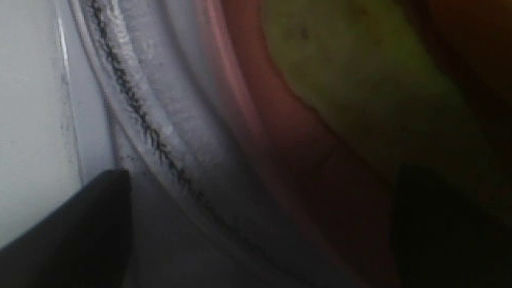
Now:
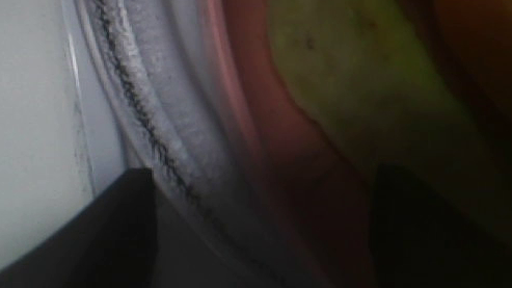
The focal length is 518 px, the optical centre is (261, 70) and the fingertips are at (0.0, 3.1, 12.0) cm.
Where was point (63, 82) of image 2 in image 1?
[51, 55]
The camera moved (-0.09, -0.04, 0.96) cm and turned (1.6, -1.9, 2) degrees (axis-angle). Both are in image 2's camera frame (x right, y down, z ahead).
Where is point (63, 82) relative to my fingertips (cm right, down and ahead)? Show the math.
Match in image 1: (51, 55)
Lens distortion: small
With the camera's turn undone = (51, 55) rotated by (-1.6, 1.9, -2) degrees = (71, 77)
Disparity in x = 71 − 63 = 8 px, too small to triangulate
Depth by eye ≈ 17.1 cm
Right of the camera = (x − centre x) × depth ÷ focal length = (63 − 261) × 17.1 ÷ 518 = -6.5 cm
Down from the camera = (y − centre y) × depth ÷ focal length = (82 − 70) × 17.1 ÷ 518 = 0.4 cm
Offset = (right, down, depth) − fingertips = (-6.5, 0.4, 17.1) − (0.0, 3.1, 12.0) = (-6.5, -2.7, 5.1) cm
Is that point where the fingertips would close? no
